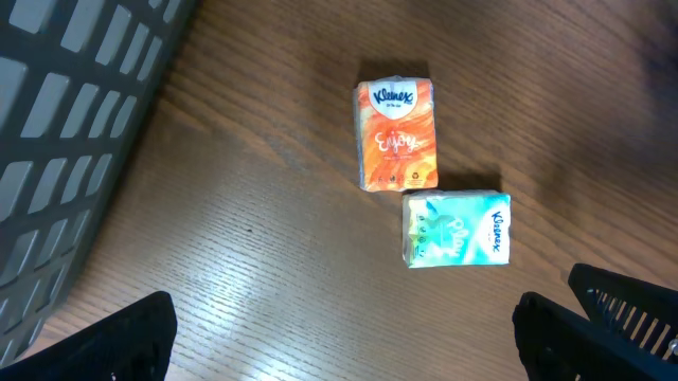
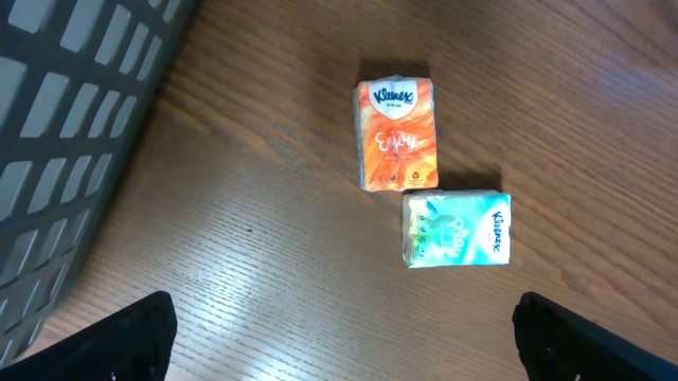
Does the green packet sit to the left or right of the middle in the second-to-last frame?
right
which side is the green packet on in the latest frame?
right
